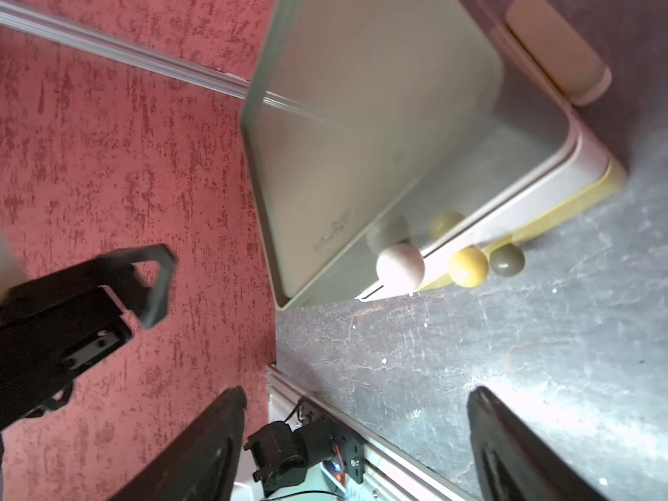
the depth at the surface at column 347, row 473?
19.5in.
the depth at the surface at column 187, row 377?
27.9in.
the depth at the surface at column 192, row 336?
28.3in.
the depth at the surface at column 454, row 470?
13.4in.
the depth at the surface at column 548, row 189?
6.0in.
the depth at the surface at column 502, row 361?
11.5in.
